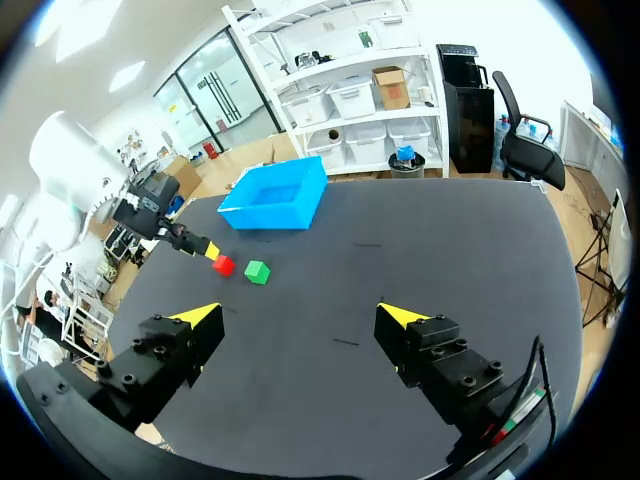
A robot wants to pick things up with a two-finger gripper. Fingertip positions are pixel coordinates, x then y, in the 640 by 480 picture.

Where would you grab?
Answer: [[246, 283], [273, 266]]

